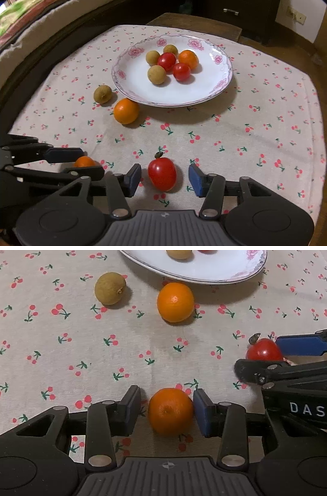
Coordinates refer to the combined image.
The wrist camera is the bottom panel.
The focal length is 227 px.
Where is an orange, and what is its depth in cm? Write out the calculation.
Location: (170, 411)
Edges: (170, 387), (170, 436)
Apparent size = 436 − 387 = 49 px
Real size ≈ 3.3 cm
Distance = focal length × real size ÷ apparent size = 227 × 3.3 ÷ 49 = 15.3 cm
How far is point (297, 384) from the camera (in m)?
0.103
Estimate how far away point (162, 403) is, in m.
0.143
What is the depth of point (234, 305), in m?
0.233
